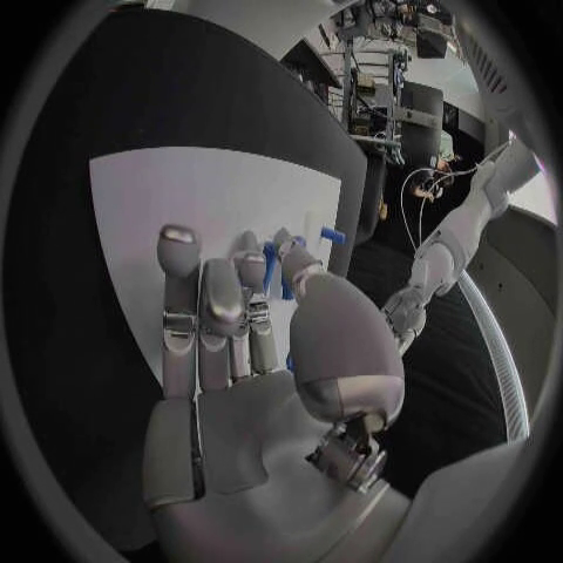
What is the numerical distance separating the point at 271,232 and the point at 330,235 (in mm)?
139

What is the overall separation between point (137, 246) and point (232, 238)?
77 mm

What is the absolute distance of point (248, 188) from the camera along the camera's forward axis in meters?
0.131

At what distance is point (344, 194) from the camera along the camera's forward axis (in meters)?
0.366

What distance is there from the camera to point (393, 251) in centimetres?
228.4

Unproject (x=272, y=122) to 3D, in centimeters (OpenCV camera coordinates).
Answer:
(-0.4, -12.8, 13.0)

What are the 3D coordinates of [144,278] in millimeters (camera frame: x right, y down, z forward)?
(-85, -1, 81)

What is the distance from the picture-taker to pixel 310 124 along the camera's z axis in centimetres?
17.7

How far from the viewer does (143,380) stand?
9.5 cm

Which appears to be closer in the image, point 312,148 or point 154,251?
point 154,251

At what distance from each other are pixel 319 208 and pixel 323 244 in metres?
0.074

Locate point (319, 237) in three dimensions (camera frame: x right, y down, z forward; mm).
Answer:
(82, -66, 289)

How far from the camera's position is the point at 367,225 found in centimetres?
134.5

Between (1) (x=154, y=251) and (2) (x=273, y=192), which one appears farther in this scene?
(2) (x=273, y=192)

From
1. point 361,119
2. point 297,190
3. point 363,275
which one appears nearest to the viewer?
point 297,190

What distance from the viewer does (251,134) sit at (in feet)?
0.386

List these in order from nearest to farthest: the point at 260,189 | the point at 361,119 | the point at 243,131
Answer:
1. the point at 243,131
2. the point at 260,189
3. the point at 361,119

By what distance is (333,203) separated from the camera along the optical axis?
31.1 cm

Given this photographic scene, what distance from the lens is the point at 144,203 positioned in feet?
0.228

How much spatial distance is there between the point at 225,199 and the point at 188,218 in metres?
0.034

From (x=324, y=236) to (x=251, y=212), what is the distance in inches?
6.81

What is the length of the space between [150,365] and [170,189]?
10.7 cm

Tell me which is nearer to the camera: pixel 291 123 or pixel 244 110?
pixel 244 110
